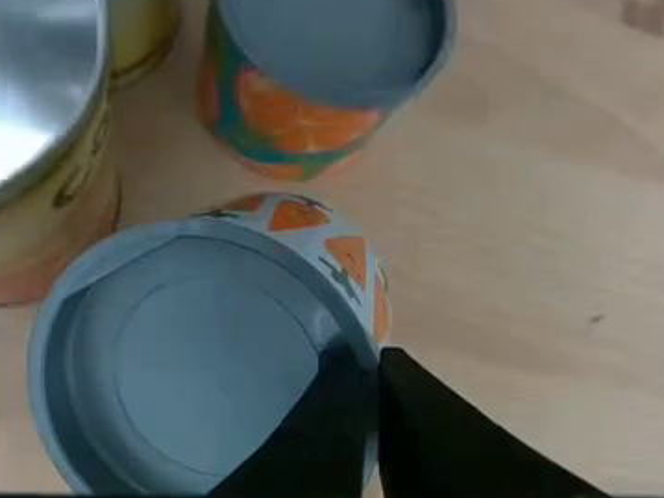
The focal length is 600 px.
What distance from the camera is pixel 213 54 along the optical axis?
16.0 cm

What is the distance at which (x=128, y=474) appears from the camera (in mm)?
113

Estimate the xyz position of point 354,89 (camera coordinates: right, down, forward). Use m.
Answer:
(0.005, -0.040, 0.152)

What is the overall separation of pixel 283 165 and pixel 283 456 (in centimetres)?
13.2

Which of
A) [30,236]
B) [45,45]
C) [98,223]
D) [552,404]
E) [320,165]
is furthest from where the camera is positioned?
[552,404]

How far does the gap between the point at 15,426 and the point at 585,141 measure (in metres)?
0.238

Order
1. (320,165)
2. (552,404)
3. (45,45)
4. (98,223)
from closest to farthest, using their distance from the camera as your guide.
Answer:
(45,45) < (98,223) < (320,165) < (552,404)

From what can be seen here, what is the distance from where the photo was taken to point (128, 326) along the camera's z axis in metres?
0.110

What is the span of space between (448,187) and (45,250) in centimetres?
14.2

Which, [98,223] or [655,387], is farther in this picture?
[655,387]

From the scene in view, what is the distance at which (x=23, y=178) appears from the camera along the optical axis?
0.085 metres

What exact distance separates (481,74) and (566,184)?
54 mm

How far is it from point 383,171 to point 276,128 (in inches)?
2.29

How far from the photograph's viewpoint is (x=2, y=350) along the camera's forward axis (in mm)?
163

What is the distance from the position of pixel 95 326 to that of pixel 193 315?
0.019m

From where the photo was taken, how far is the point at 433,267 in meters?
0.211

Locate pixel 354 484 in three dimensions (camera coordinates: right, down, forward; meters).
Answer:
(0.002, 0.024, 0.061)

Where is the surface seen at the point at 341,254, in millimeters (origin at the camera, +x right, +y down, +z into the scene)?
(2, 1, 115)

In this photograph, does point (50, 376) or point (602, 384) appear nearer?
point (50, 376)

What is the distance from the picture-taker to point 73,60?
0.088 meters

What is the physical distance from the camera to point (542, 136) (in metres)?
0.238

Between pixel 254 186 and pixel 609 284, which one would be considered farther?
pixel 609 284

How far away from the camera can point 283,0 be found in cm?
15.5
